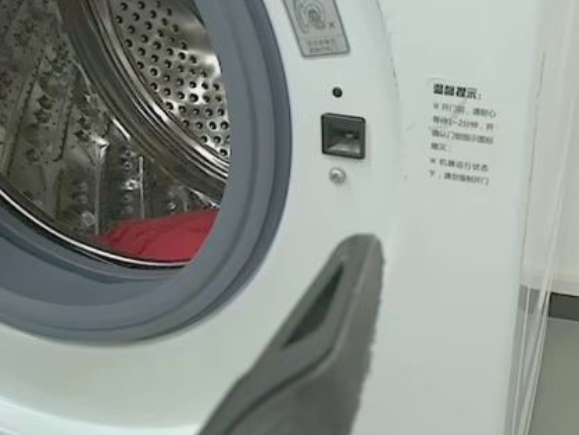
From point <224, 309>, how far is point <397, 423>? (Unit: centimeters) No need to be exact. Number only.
13
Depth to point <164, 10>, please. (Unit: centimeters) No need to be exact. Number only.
83
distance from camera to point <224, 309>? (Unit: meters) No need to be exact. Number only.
0.45
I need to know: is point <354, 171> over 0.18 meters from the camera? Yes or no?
Yes.
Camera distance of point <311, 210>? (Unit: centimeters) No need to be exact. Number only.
39
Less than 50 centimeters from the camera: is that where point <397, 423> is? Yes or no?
Yes.
